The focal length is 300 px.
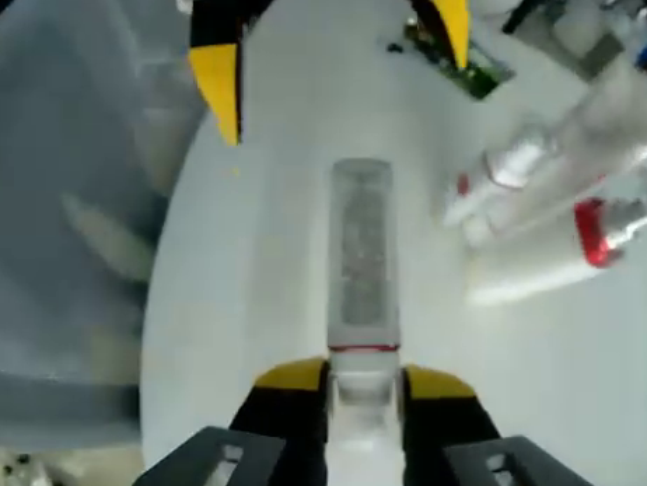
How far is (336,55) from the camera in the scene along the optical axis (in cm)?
28.3

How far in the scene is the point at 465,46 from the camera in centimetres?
11.6

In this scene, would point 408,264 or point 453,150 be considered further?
point 453,150

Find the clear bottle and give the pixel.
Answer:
[363, 252]

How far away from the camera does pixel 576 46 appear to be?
5.570 ft

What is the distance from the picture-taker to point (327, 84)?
0.266m

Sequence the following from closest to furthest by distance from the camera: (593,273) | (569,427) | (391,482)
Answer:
(593,273)
(391,482)
(569,427)

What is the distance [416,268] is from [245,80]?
0.775 ft

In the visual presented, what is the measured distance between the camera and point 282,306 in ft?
0.650

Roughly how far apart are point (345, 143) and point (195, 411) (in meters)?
0.240

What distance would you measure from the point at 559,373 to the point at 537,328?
0.201 ft

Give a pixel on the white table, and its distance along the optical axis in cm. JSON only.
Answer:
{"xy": [254, 271], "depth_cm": 20.3}

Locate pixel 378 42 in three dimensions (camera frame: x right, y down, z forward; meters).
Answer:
(0.060, -0.247, 0.303)

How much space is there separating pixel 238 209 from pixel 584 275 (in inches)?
9.07

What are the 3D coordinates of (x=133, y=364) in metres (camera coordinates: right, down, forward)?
(-0.143, 0.090, 0.174)

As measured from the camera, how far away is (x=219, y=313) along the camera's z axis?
7.51 inches

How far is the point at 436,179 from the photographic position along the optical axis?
24.7 centimetres

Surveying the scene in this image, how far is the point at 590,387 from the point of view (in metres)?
0.201

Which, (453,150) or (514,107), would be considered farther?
(514,107)
